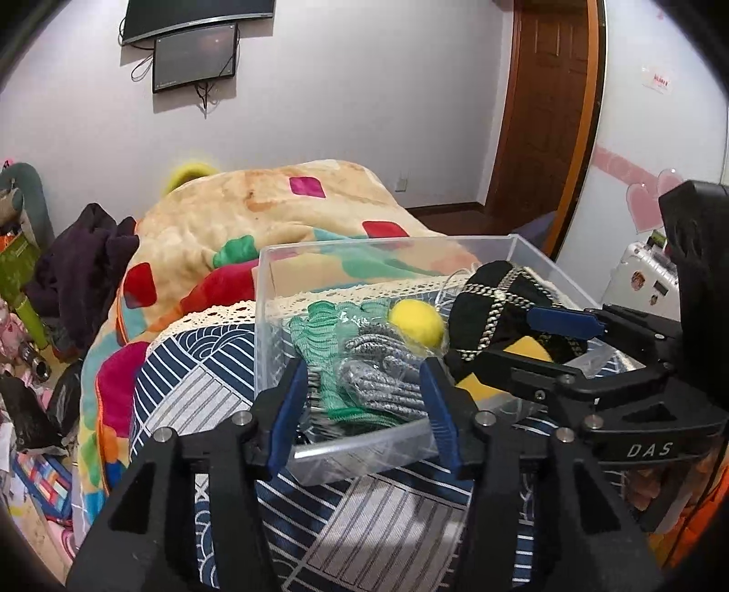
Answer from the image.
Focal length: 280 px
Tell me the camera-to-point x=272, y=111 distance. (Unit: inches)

44.0 in

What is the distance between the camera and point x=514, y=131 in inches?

64.9 in

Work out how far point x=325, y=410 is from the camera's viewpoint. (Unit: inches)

6.0 in

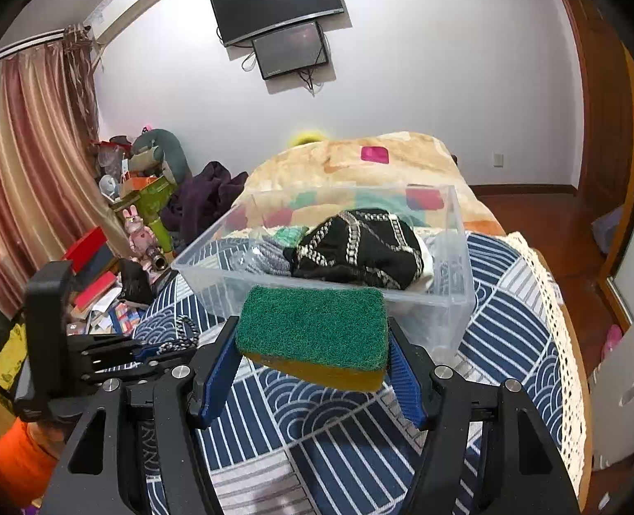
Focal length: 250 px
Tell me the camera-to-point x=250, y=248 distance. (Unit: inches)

10.4 in

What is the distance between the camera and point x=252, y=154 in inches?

61.4 in

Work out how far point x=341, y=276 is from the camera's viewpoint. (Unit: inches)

6.1 in

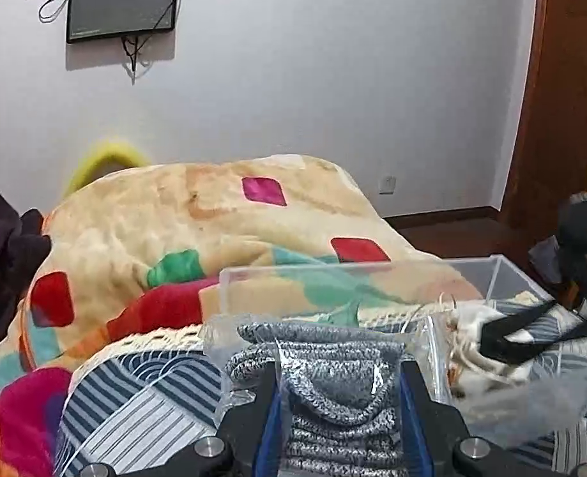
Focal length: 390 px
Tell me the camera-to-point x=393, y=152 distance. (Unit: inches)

74.1 in

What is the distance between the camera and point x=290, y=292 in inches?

12.3 in

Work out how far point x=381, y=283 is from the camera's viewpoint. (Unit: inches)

12.8 in

